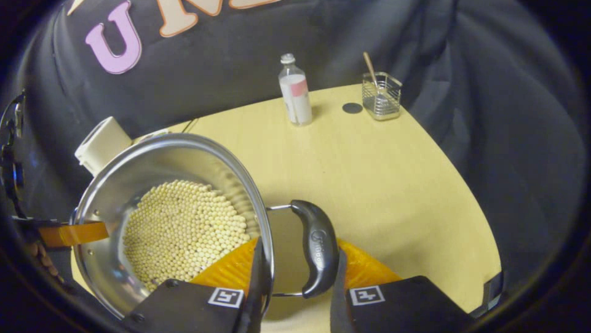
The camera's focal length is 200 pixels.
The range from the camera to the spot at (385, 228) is 27.2 centimeters.
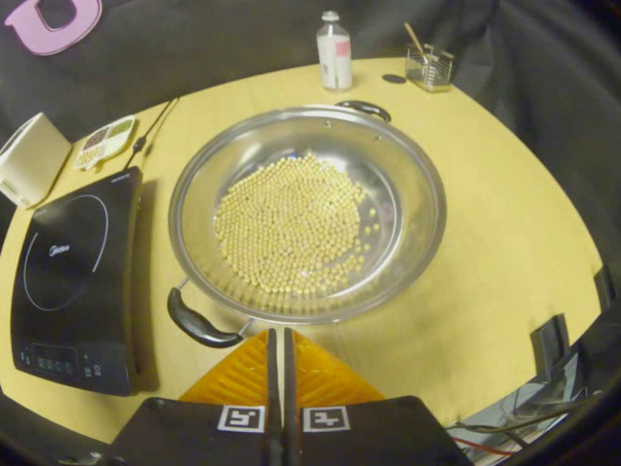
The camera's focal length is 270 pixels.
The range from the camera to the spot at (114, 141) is 42.1 centimeters.
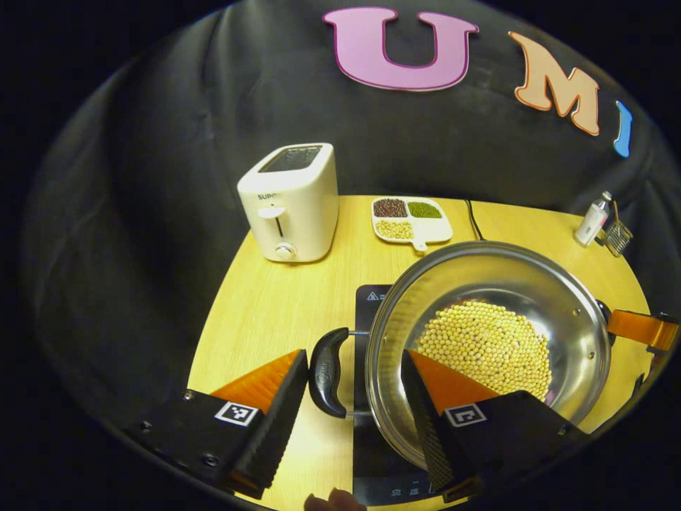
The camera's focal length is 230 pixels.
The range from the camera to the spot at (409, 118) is 36.4 centimeters.
